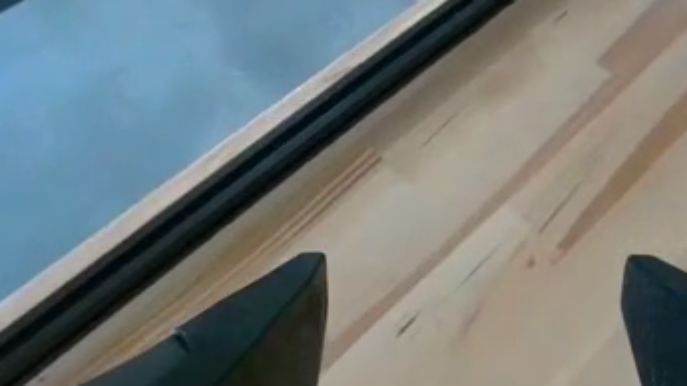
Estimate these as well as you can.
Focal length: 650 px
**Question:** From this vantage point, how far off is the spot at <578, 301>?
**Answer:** 324 mm.

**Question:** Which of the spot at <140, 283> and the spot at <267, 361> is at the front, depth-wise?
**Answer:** The spot at <267, 361>.

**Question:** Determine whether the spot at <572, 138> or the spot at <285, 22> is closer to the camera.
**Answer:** The spot at <572, 138>.

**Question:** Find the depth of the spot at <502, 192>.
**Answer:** 358 mm.

